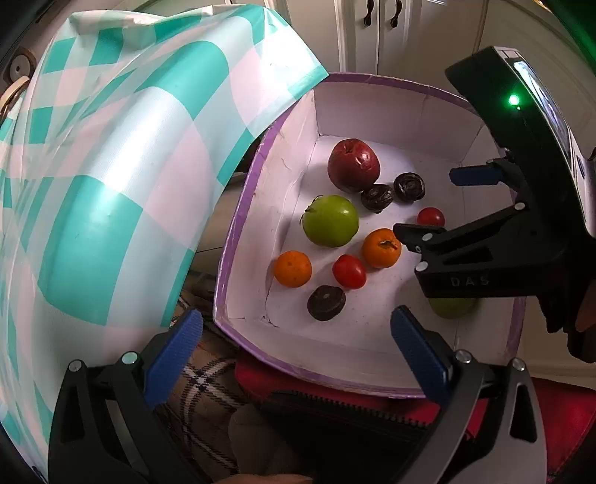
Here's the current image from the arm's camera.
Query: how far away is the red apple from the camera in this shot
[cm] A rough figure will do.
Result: Roughly 24 centimetres
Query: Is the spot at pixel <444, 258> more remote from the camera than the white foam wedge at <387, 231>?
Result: Not found
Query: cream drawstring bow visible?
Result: No
